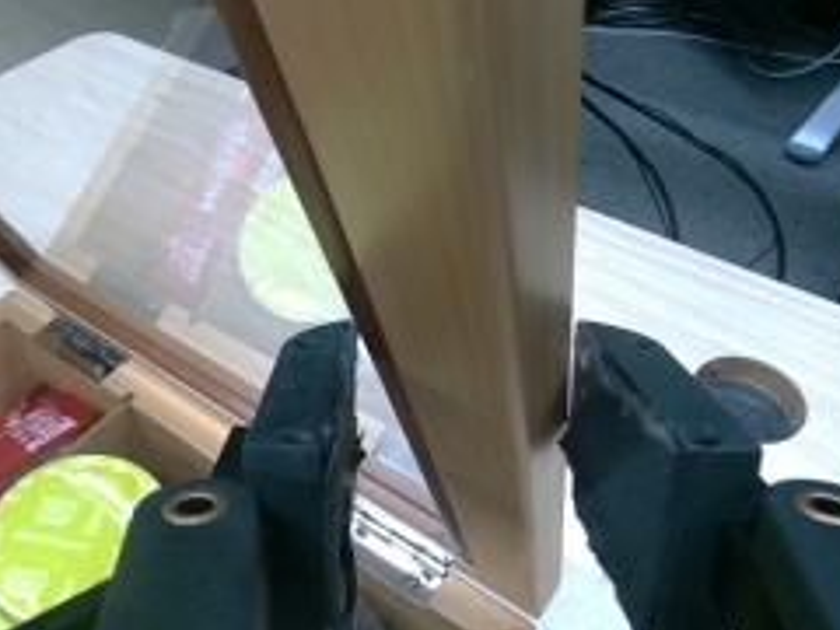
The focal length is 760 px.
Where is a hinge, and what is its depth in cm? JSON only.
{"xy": [407, 561], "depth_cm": 21.6}
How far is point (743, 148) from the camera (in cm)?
153.9
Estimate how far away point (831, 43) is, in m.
1.756
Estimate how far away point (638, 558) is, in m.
0.080
